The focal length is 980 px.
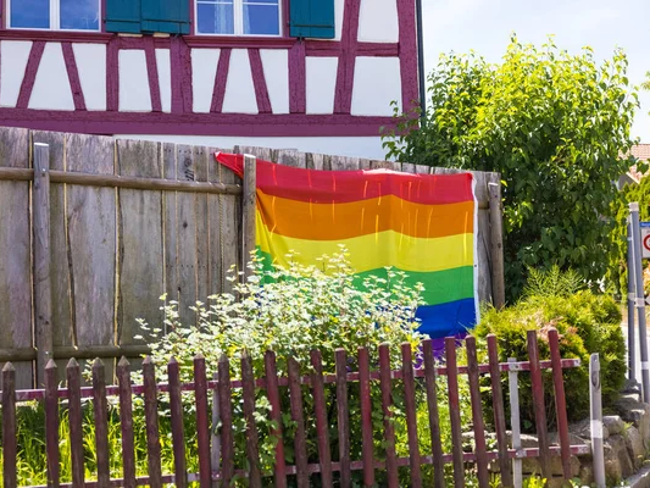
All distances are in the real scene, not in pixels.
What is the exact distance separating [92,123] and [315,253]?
523 cm

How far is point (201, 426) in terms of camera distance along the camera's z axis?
466 cm

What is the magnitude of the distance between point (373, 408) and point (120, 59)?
26.8 feet

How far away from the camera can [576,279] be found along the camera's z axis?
916 cm

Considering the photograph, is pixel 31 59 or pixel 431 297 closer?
pixel 431 297

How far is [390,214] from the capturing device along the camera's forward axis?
8539 millimetres

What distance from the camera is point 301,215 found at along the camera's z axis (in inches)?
310

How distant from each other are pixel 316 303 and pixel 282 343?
0.30 metres

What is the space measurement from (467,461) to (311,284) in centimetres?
137

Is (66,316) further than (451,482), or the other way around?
(66,316)

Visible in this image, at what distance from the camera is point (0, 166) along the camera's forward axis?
6352mm

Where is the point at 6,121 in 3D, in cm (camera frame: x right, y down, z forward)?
(-390, -150, 1194)

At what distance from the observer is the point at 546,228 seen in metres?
9.65

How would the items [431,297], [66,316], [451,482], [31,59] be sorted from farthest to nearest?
[31,59] → [431,297] → [66,316] → [451,482]

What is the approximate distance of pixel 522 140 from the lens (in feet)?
31.9

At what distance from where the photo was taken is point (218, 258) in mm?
7400

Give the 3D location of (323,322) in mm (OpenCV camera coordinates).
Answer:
(-6, 412, 5125)

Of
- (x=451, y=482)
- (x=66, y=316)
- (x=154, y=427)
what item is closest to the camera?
(x=154, y=427)

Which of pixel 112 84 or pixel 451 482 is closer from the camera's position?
pixel 451 482

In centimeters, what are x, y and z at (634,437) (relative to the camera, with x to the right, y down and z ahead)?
(211, 132, 670)

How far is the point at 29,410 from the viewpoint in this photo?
5.79 m

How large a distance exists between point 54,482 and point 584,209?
6.71 metres

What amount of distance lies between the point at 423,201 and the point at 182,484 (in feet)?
15.7
